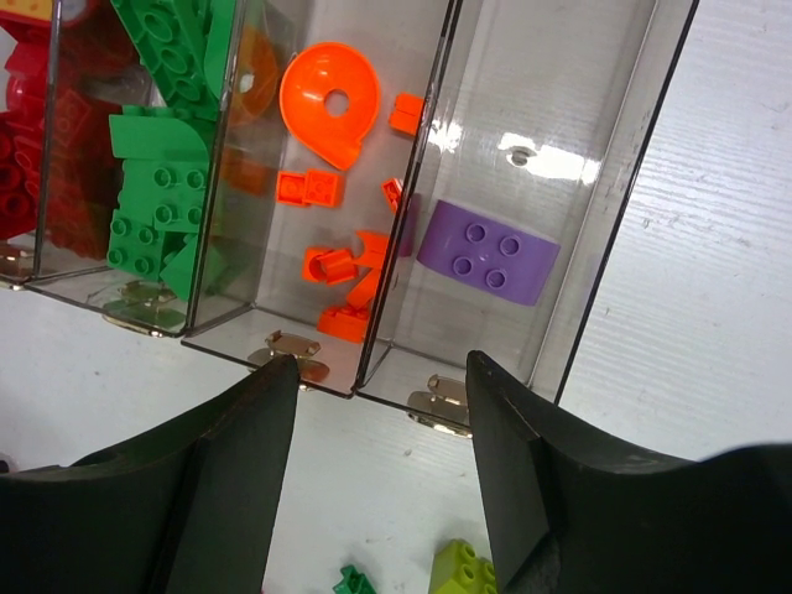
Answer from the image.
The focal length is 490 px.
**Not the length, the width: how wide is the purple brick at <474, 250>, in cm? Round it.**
~3 cm

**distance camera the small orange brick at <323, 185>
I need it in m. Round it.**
~0.23 m

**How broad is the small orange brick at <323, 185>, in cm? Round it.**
~2 cm

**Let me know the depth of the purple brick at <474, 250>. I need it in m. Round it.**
~0.22 m

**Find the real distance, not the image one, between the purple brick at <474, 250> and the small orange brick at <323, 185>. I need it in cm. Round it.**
~8 cm

